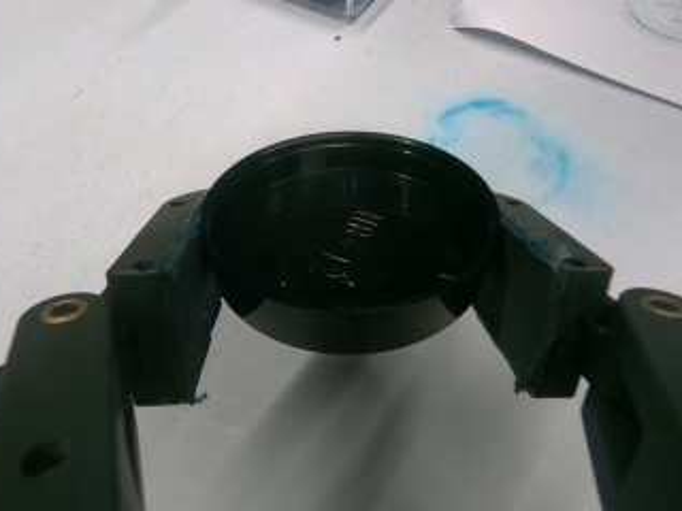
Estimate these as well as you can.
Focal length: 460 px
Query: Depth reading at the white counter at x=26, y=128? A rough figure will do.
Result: 0.18 meters
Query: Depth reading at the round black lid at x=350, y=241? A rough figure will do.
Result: 0.10 meters
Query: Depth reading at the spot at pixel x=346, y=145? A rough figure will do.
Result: 0.10 meters
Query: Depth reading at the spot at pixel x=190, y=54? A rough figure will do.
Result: 0.19 meters
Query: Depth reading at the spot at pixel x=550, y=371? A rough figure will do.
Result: 0.07 meters
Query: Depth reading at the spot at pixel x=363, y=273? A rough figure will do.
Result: 0.09 meters
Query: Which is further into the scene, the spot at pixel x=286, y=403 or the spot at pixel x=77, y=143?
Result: the spot at pixel x=77, y=143
